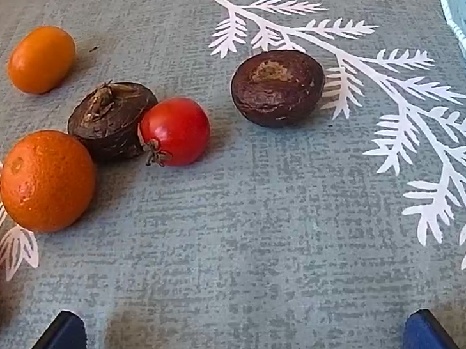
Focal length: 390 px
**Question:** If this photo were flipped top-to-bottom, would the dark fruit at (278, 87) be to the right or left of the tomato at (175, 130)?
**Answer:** right

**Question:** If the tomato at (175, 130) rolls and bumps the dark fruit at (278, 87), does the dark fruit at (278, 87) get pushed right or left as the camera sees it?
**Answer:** right

